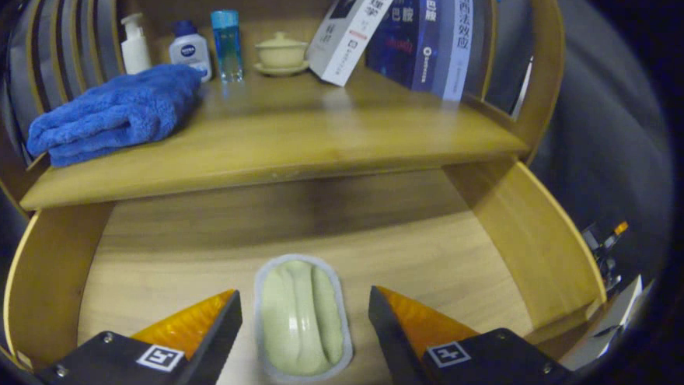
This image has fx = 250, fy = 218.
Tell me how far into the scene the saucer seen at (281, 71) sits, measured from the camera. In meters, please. ~0.322 m.
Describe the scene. A wooden shelf unit holds a blue towel, some bottles, a lidded cup on a saucer and several books. Below the shelf, a pale green item with a light rim lies on the wooden surface. Two dark gripper jaws with orange parts reach in from the bottom.
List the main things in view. Towel, bottles, lidded cup, books, green oblong item, gripper jaws
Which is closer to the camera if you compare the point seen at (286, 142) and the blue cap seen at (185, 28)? The point seen at (286, 142).
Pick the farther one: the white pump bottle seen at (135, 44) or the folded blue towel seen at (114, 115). The white pump bottle.
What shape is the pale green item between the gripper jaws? Oblong with rounded ends
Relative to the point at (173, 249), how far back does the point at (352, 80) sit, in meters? ~0.119 m.
